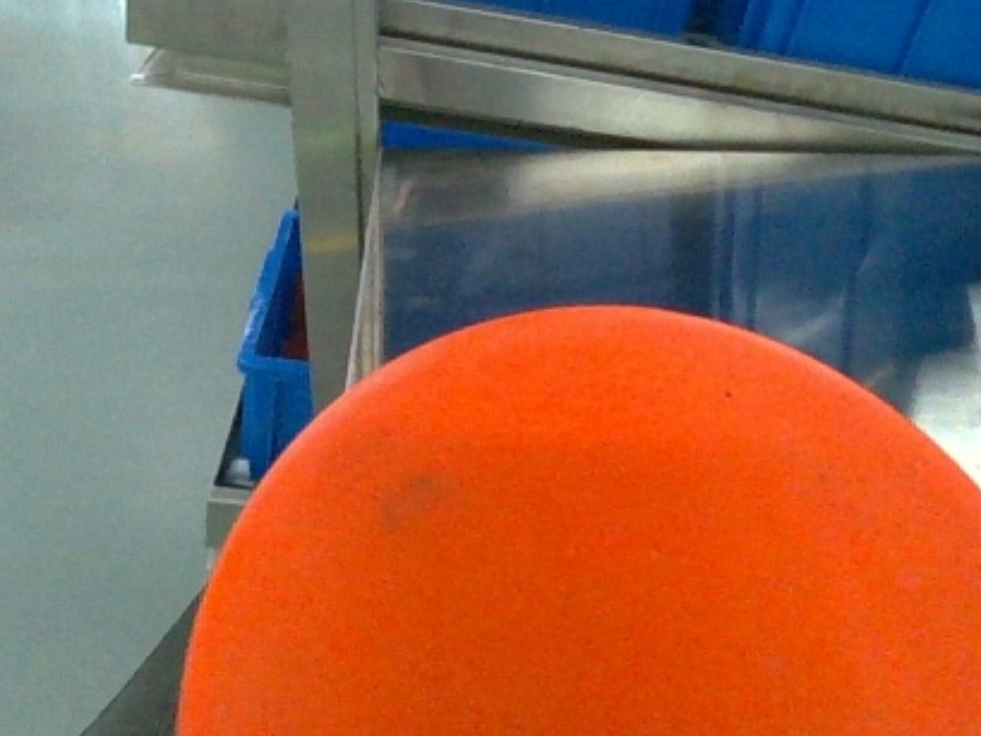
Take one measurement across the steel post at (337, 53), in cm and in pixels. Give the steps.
True size ≈ 6.3 cm
Endpoints: (287, 56), (375, 52)
Size in pixels = √((375 - 287)² + (56 - 52)²) = 88 px
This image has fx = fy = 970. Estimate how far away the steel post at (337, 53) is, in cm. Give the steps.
Distance from the camera = focal length · true size / size in pixels = 970 · 6.3 / 88 = 69.4 cm
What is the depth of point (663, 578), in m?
0.064
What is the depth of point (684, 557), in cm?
6.5
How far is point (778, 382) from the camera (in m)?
0.074
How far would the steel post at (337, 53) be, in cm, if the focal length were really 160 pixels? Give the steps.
Distance from the camera = focal length · true size / size in pixels = 160 · 6.3 / 88 = 11.5 cm
